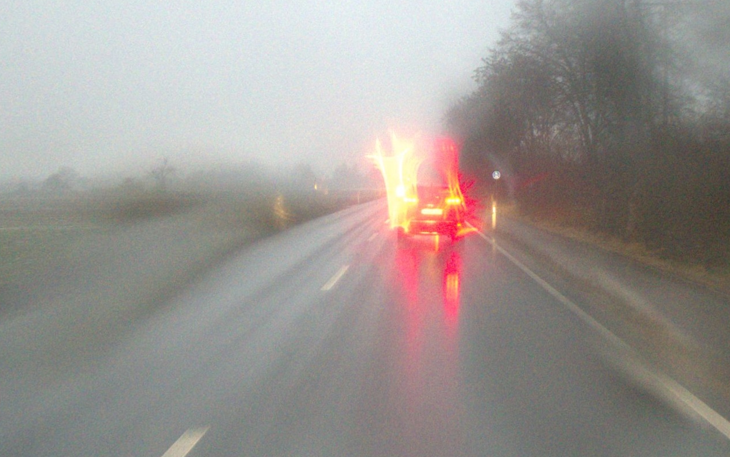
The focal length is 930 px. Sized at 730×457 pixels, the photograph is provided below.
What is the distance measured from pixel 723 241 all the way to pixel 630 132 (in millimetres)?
25368

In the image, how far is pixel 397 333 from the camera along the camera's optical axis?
31.9ft

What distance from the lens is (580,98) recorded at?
149 feet

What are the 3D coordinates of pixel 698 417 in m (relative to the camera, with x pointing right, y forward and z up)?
(2.36, 6.47, -1.28)

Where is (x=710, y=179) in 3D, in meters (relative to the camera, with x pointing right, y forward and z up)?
(8.61, 22.54, 1.16)

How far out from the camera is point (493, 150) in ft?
249

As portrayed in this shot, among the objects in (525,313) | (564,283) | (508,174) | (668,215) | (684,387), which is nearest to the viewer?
(684,387)

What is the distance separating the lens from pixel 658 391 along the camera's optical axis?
7.09 m

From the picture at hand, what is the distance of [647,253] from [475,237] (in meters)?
5.52

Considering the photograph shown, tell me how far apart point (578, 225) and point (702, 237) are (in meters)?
15.7

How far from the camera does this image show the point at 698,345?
9528mm

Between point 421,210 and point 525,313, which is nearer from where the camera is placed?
point 525,313

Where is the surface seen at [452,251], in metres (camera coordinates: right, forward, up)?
(2.16, 22.88, -0.55)

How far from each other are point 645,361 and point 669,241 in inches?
688

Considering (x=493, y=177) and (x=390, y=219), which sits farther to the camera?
(x=493, y=177)

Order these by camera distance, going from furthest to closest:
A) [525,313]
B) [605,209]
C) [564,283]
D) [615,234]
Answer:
1. [605,209]
2. [615,234]
3. [564,283]
4. [525,313]

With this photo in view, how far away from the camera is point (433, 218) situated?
22917 mm

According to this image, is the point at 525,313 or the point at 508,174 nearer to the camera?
the point at 525,313

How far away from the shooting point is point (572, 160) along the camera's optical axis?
131ft

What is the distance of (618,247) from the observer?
26.8m

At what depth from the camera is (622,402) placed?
6.53m

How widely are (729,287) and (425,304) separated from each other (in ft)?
25.9

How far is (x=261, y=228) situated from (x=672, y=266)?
54.0ft
